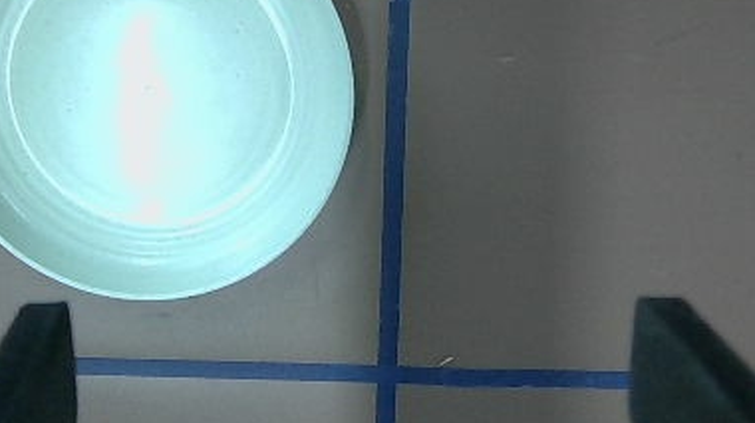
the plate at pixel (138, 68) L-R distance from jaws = left 8.7 centimeters
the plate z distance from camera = 43.8 centimeters
